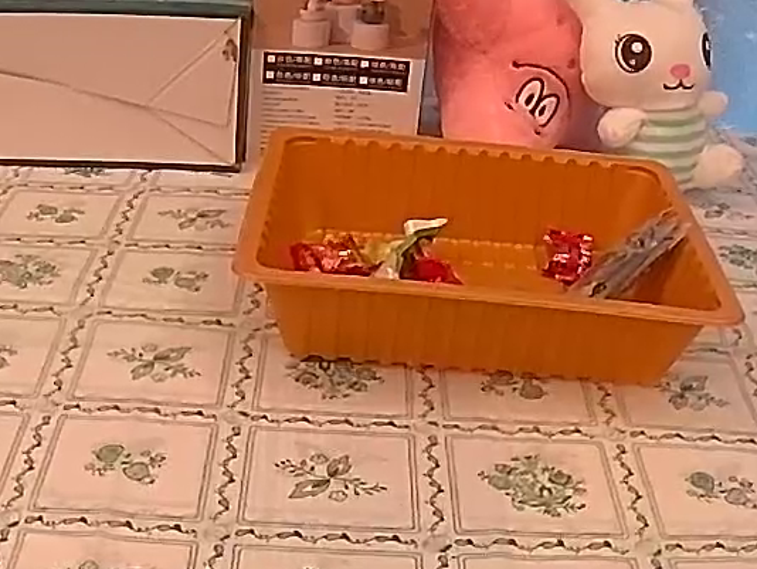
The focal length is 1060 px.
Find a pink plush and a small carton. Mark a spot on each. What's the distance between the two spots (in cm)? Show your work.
Pink plush: at (506, 43), depth ≈ 78.8 cm
Small carton: at (340, 36), depth ≈ 75.0 cm
Offset in the image plane ≈ 12.5 cm
Depth offset = 78.8 − 75.0 = 3.8 cm
Distance = √(offset in the image plane² + depth offset²) = √(12.5² + 3.8²) = 13.1 cm
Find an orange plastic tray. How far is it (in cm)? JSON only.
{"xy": [506, 318], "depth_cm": 56.6}
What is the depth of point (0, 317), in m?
0.588
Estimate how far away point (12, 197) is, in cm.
70.7
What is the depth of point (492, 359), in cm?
59.6
